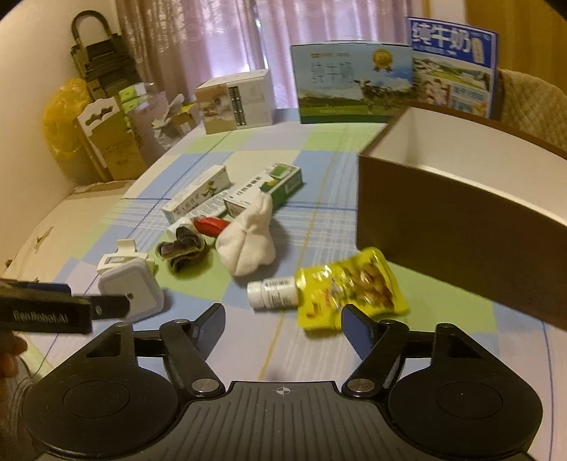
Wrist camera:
Pixel 250,127 is at a depth of 0.628m.
Depth comparison of pixel 244,84 and pixel 64,287: the farther is pixel 244,84.
In the real scene, pixel 250,127 and pixel 423,168 are separated by 0.431m, point to point.
The estimated depth of pixel 139,339 from the camera is 0.079m.
Looking at pixel 423,168 and pixel 344,30, the one further back is pixel 344,30.
